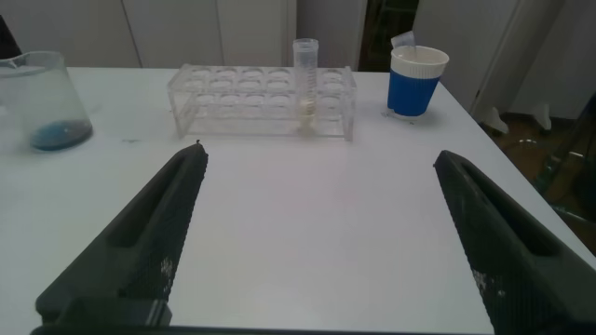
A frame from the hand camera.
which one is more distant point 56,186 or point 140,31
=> point 140,31
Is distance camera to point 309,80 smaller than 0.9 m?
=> Yep
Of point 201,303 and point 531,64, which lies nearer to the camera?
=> point 201,303
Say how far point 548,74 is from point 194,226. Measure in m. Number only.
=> 2.118
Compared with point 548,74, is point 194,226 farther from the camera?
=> Nope
